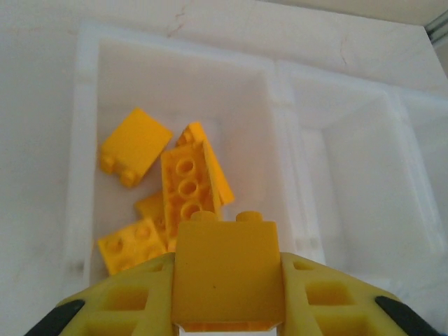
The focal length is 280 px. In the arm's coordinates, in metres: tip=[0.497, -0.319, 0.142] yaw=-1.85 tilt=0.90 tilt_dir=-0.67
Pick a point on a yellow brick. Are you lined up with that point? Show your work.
Yellow brick: at (227, 283)
Spot straight below the gripper: (228, 270)
Gap right in the image ≈ -0.006 m
Gap up in the image ≈ -0.004 m
Image right, in the arm's axes = (cos(yaw), sin(yaw)) = (cos(-1.85), sin(-1.85)) = (-0.276, -0.961)
Image up, in the arm's axes = (-sin(yaw), cos(yaw)) = (0.961, -0.276)
Move = gap right × image right + gap up × image up = -0.006 × (-0.276, -0.961) + (-0.004) × (0.961, -0.276) = (-0.002, 0.007) m
Goal = tip + move = (0.497, -0.319) + (-0.002, 0.007) = (0.495, -0.312) m
Distance to move = √((-0.002)² + 0.007²) = 0.007 m
Lined up (within 0.02 m)? 0.007 < 0.02, so yes
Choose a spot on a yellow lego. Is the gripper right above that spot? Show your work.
Yellow lego: at (131, 150)
Spot straight below the gripper: (228, 270)
Gap right in the image ≈ -0.030 m
Gap up in the image ≈ 0.072 m
Image right, in the arm's axes = (cos(yaw), sin(yaw)) = (cos(-1.85), sin(-1.85)) = (-0.276, -0.961)
Image up, in the arm's axes = (-sin(yaw), cos(yaw)) = (0.961, -0.276)
Move = gap right × image right + gap up × image up = -0.030 × (-0.276, -0.961) + 0.072 × (0.961, -0.276) = (0.077, 0.009) m
Goal = tip + move = (0.497, -0.319) + (0.077, 0.009) = (0.574, -0.310) m
Distance to move = √(0.077² + 0.009²) = 0.078 m
Lined up (within 0.02 m)? 0.078 ≥ 0.02, so no
